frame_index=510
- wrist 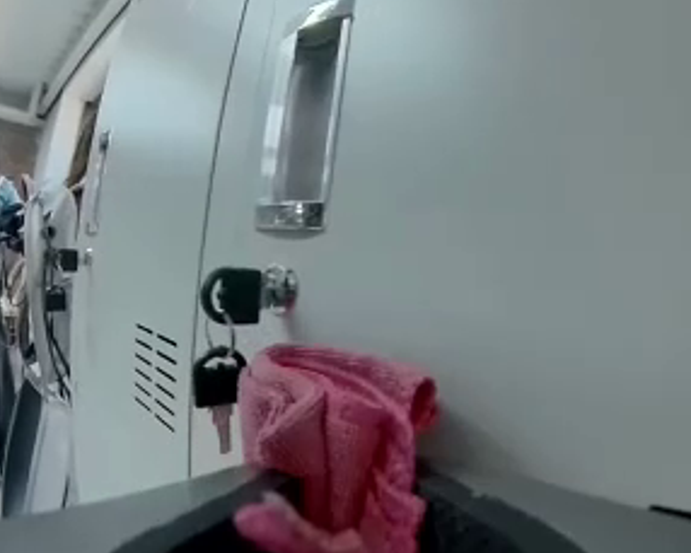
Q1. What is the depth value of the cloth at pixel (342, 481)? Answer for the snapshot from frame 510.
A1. The cloth at pixel (342, 481) sits about 8.6 cm away.

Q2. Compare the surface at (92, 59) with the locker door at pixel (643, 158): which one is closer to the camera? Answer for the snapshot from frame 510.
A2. The locker door at pixel (643, 158) is closer.

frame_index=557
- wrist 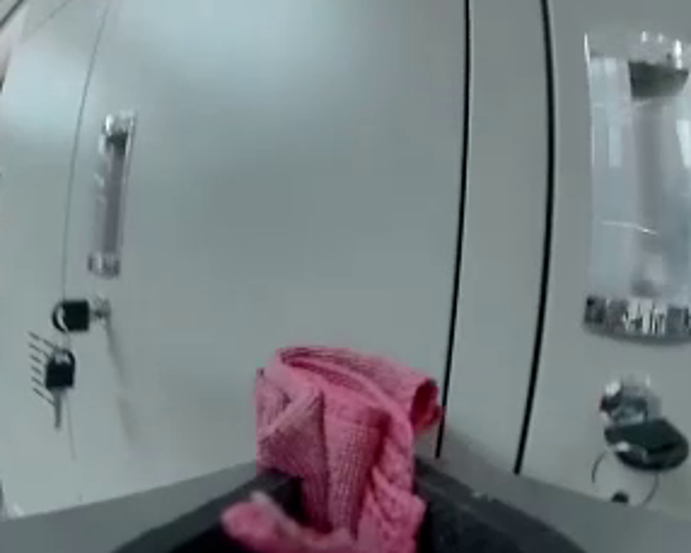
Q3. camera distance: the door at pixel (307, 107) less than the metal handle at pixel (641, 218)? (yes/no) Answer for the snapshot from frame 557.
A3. No.

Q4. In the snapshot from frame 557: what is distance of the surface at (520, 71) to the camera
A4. The depth is 11.9 cm.

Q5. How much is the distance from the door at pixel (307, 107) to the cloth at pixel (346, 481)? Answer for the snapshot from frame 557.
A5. Straight line: 14.9 cm.

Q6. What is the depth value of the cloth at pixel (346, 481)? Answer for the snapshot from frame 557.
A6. About 8.4 cm from the camera.

